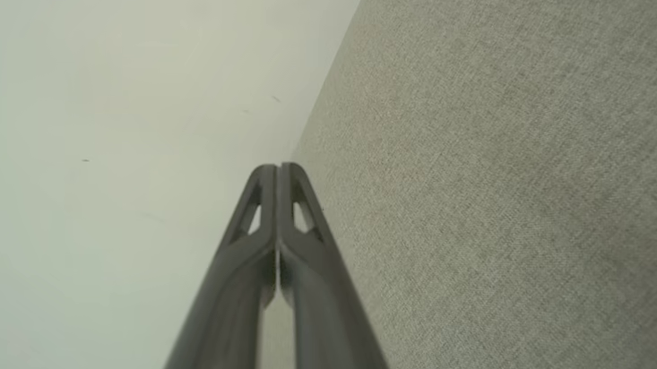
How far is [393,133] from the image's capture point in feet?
1.015

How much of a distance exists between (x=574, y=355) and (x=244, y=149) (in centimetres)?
56.3

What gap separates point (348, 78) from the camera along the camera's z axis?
0.433 m

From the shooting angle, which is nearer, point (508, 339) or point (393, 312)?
point (508, 339)

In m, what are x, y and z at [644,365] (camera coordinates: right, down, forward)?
(0.095, 0.055, 0.139)

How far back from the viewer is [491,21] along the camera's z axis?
24.0 centimetres

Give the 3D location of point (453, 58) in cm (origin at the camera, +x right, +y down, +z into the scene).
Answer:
(7.4, -7.5, 26.6)

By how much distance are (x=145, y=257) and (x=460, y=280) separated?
0.606 m

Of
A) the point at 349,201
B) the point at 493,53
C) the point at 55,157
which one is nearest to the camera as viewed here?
the point at 493,53

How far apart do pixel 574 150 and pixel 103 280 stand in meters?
0.687

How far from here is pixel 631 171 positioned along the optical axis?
154 mm

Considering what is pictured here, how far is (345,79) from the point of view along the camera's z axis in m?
0.444

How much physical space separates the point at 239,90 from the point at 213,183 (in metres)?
0.157

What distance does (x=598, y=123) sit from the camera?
0.554 feet

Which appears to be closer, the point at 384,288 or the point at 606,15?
the point at 606,15

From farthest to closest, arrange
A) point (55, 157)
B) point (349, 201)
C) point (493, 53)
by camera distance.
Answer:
point (55, 157)
point (349, 201)
point (493, 53)

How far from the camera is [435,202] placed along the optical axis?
0.242 metres

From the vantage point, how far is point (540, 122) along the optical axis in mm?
192

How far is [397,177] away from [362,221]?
4.7 centimetres

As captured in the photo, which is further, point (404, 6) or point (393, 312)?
point (404, 6)

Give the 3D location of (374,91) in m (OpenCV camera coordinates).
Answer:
(0.037, -0.076, 0.361)

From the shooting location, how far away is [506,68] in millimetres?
219

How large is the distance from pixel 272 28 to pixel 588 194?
50.3 cm
